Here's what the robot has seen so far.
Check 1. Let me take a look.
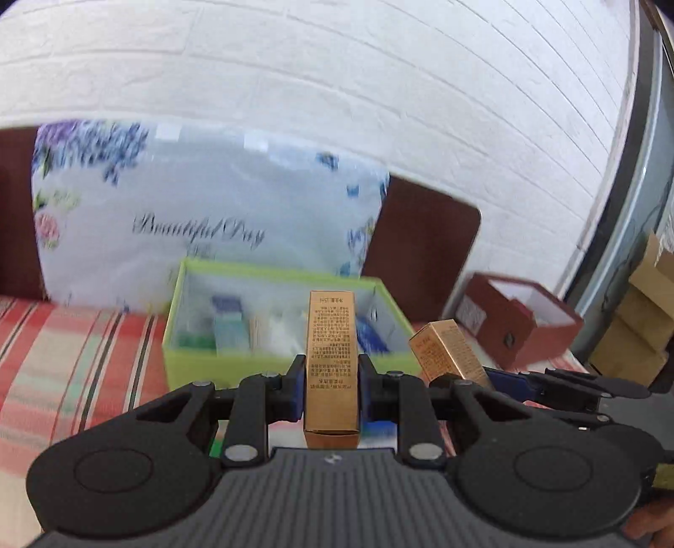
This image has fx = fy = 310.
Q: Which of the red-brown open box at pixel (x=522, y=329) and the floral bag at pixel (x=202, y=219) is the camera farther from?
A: My answer is the red-brown open box.
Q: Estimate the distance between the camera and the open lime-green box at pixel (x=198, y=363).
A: Estimated at 0.253 m.
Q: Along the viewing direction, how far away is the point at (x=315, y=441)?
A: Estimated at 0.104 m.
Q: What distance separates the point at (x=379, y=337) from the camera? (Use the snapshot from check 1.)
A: Estimated at 0.435 m.
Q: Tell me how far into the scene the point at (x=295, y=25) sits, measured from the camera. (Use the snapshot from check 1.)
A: Around 0.282 m.
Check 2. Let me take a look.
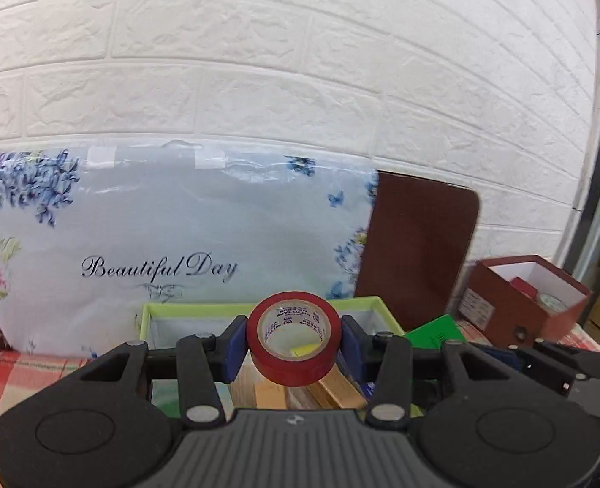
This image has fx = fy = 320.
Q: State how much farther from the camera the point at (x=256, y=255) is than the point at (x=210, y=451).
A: The point at (x=256, y=255) is 0.290 m farther back.
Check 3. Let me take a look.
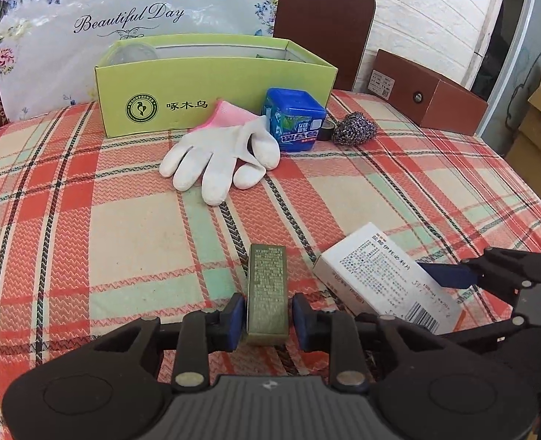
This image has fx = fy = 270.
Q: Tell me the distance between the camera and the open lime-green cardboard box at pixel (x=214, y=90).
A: 0.272 m or so.
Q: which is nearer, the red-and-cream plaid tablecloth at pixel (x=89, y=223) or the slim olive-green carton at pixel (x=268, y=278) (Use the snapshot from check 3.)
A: The nearer one is the slim olive-green carton.
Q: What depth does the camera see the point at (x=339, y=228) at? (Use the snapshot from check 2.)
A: The camera is 0.358 m from the point at (x=339, y=228).
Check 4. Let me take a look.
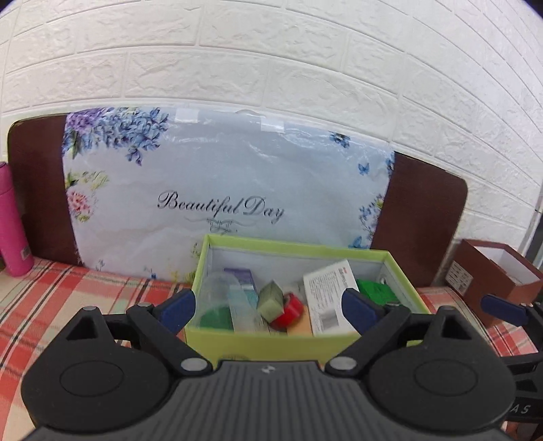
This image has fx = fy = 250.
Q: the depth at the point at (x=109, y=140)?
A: The camera is 0.271 m from the point at (x=109, y=140).
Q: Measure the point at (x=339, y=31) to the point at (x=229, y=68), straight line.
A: About 0.164 m, straight-line.
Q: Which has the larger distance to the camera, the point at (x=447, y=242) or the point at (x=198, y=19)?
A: It's the point at (x=447, y=242).
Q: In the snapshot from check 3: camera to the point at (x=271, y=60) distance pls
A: Close to 0.264 m.
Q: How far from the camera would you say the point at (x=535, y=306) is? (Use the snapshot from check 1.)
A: Estimated at 0.689 m.
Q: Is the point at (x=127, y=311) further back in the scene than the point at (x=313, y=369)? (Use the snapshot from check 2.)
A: yes
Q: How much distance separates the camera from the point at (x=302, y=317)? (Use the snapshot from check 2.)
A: Somewhere near 0.154 m.
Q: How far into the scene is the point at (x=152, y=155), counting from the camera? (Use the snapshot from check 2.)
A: Approximately 0.262 m.
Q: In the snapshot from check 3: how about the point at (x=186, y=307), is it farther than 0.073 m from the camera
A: yes
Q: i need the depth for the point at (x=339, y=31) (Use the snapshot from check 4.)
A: Looks like 0.258 m.
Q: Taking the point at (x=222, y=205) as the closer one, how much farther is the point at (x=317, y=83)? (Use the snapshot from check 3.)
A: 0.082 m farther.
